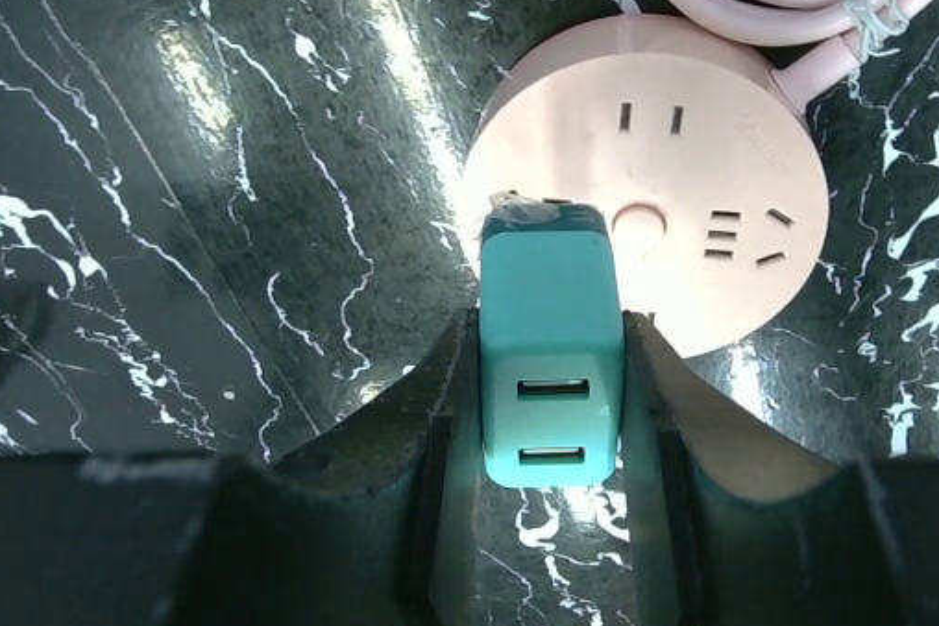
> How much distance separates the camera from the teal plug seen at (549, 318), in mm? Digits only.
129
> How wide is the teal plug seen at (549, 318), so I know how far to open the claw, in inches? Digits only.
1.0
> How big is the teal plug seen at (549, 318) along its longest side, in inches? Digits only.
2.2
